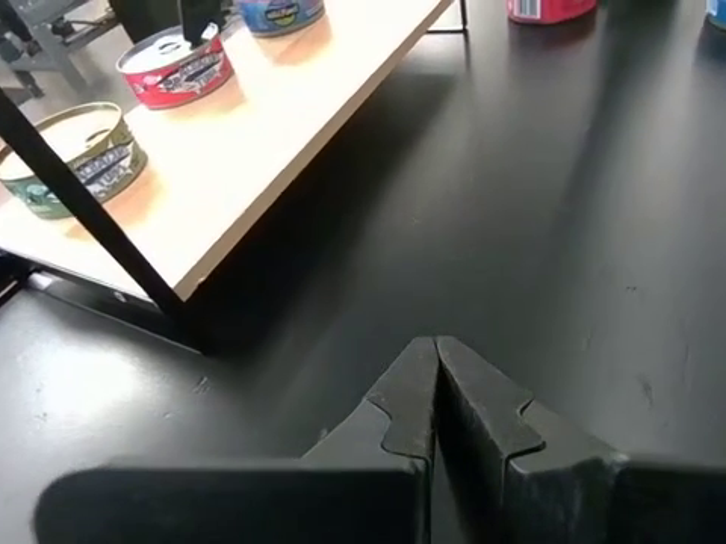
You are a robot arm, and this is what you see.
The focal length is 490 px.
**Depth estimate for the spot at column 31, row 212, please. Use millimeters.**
approximately 335 mm

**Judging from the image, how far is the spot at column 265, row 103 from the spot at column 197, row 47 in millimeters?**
approximately 76 mm

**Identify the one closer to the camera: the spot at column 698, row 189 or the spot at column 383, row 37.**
the spot at column 698, row 189

